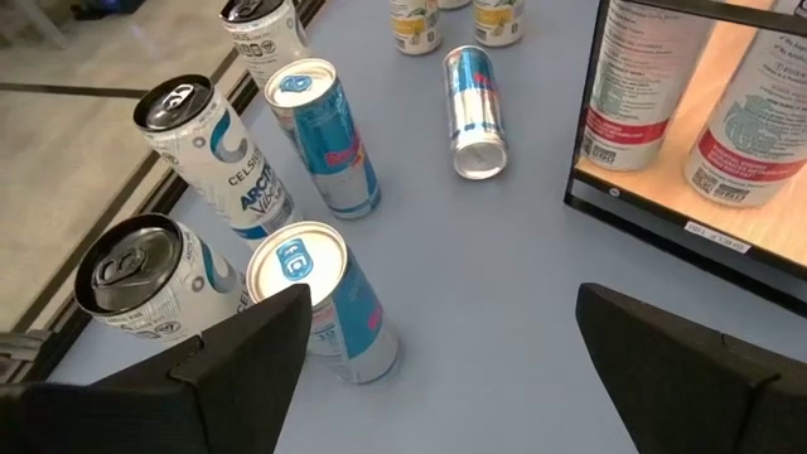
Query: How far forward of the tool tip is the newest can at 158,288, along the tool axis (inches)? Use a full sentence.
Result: The along-axis distance from the fingertips to the newest can at 158,288 works out to 2.3 in.
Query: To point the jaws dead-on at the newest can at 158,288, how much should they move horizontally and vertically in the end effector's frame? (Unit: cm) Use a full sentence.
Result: To center the newest can at 158,288 on the tool axis, the gripper moves 11.8 cm to the left and 2.7 cm down.
